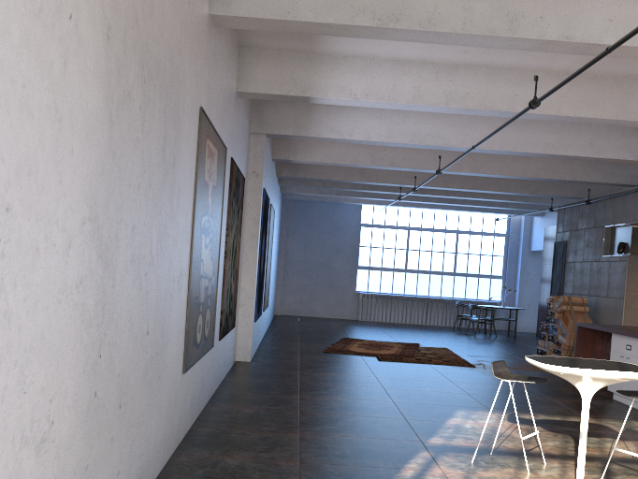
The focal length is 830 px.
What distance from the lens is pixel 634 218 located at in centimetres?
1499

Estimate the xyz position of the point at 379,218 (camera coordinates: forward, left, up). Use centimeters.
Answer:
(2585, -187, 64)

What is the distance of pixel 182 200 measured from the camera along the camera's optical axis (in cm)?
597

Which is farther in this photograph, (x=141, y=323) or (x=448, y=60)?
(x=448, y=60)

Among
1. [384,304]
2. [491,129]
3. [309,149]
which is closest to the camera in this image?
[491,129]

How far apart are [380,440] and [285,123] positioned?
6.46 m

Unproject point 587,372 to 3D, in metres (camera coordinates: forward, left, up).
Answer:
(5.50, -1.79, -0.89)

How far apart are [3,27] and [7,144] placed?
322 mm

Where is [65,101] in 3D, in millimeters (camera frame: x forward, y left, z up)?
(2972, 898, 487)

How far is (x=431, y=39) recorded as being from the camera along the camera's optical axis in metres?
7.08

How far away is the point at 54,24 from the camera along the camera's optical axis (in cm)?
280

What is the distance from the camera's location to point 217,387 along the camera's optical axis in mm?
9715

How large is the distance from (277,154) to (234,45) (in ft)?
21.0

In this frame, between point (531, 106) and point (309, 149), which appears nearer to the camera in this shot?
point (531, 106)

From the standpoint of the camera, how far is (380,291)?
84.5ft

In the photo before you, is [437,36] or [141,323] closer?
[141,323]

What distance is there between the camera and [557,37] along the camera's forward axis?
685cm

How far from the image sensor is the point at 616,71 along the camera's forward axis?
9613 millimetres

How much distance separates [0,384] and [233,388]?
7.41m

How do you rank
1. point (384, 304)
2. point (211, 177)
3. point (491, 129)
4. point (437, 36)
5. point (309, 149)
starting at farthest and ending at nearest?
point (384, 304), point (309, 149), point (491, 129), point (211, 177), point (437, 36)

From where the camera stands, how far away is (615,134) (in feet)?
41.7

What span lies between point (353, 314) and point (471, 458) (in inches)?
741

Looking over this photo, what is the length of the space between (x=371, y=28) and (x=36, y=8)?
15.0ft
